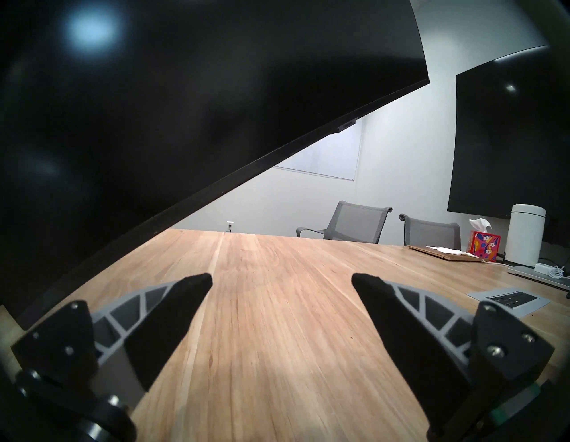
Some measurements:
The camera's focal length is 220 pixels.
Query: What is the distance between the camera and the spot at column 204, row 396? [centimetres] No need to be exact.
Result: Approximately 12 centimetres
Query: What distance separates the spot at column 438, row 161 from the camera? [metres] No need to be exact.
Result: Approximately 1.52 metres
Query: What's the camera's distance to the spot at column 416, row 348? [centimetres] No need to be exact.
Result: Approximately 6 centimetres
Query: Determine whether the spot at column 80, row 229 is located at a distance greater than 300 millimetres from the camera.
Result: No
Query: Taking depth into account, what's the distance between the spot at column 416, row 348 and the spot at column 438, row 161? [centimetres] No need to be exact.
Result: Approximately 190 centimetres
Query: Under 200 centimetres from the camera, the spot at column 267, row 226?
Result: No
